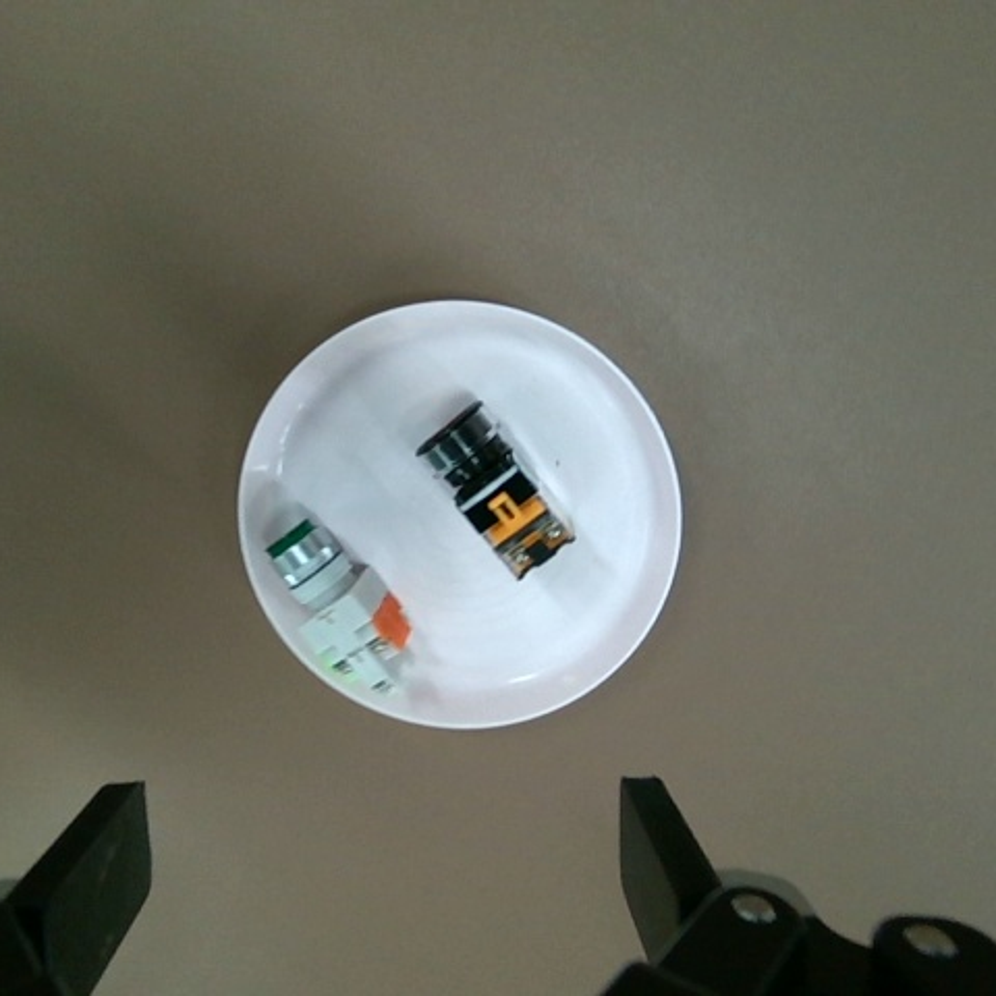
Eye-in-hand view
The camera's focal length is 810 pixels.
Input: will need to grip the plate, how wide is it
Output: I'd put it at 18.5 centimeters.
